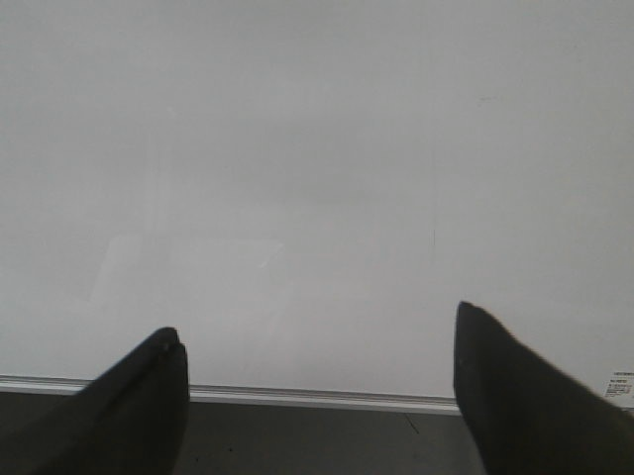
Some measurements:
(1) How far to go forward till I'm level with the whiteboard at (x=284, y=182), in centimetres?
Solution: 21.7cm.
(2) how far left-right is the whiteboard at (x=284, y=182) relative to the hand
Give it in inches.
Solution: 1.0in left.
